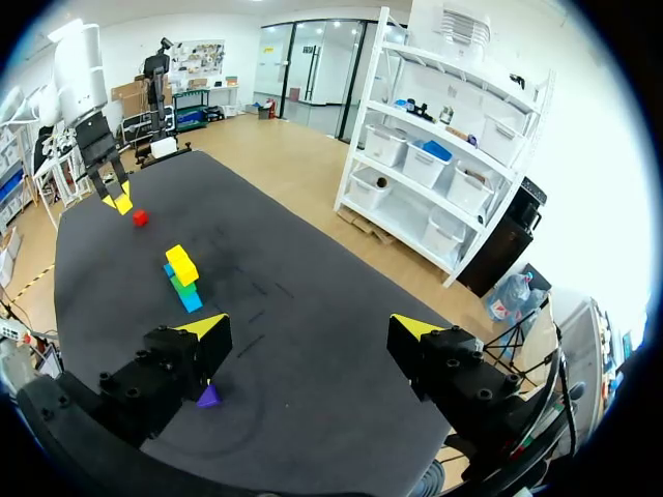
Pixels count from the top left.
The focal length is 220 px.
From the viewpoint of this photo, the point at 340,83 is 288.3 centimetres away.
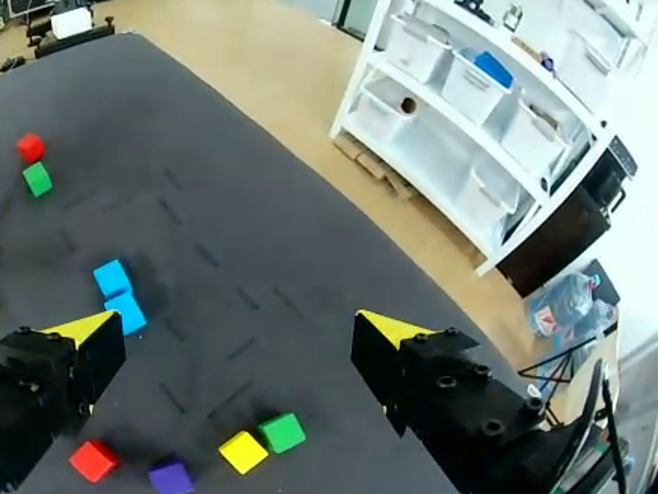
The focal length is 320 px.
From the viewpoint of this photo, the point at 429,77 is 123.3 centimetres away.
